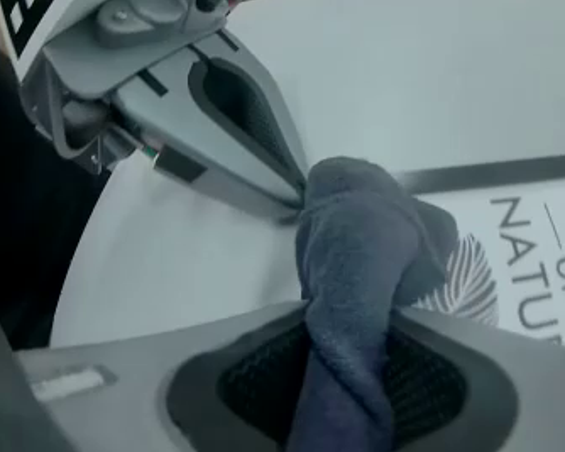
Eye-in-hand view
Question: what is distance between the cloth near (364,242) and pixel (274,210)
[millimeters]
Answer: 58

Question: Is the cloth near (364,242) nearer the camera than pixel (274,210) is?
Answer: yes

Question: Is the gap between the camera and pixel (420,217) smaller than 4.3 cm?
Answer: no

